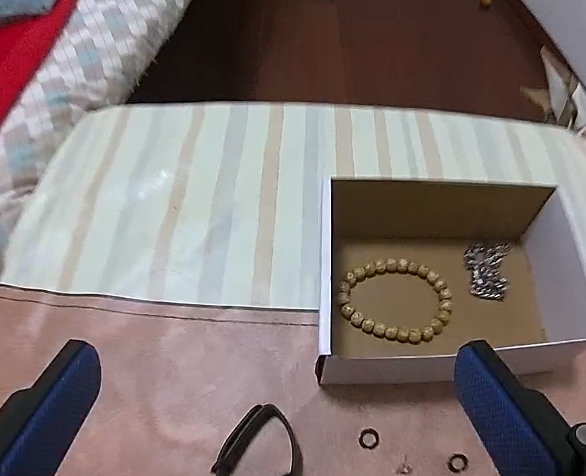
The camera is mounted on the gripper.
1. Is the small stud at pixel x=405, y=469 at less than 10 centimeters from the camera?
No.
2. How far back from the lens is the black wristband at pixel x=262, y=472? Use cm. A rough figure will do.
The camera is 24 centimeters from the black wristband at pixel x=262, y=472.
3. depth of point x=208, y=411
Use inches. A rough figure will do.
Point x=208, y=411 sits about 10 inches away.
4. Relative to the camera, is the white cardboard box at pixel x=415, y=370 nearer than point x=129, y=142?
Yes.
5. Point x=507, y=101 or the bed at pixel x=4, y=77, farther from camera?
That would be point x=507, y=101.
